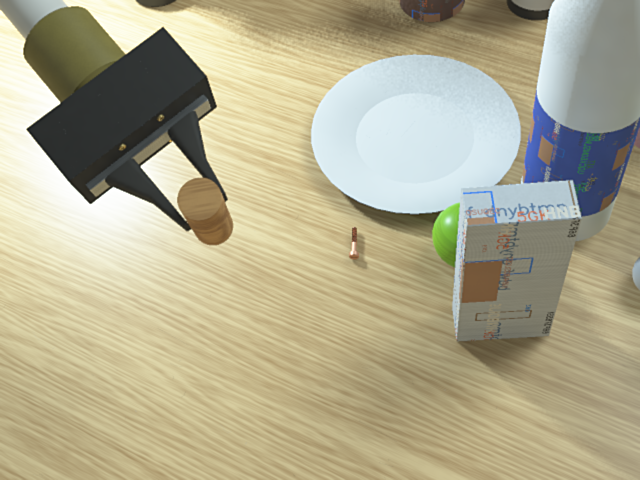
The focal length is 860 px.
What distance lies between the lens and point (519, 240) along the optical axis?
2.065 feet

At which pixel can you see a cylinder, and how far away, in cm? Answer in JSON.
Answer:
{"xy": [205, 211], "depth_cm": 57.5}

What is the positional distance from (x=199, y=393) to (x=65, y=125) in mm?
275

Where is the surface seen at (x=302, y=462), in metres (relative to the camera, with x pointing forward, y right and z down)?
(0.713, -0.014, 0.184)

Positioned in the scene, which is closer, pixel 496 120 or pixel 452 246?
pixel 452 246

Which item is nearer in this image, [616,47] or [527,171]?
[616,47]

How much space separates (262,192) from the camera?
2.867 feet

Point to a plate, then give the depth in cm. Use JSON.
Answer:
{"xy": [415, 133], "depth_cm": 89.4}

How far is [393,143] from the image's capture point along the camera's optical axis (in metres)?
0.889

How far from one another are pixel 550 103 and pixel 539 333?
0.202 metres

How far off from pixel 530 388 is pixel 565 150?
20.2 cm

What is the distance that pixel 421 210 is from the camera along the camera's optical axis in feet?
2.703

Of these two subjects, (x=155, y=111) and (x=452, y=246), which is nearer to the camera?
(x=155, y=111)

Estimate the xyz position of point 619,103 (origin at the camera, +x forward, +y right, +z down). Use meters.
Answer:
(0.653, 0.227, -0.104)

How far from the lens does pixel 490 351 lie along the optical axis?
0.753 m

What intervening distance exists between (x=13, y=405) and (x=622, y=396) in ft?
1.732

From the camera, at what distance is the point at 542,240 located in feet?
2.067

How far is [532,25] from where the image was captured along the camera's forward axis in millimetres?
971

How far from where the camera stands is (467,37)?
3.183 ft
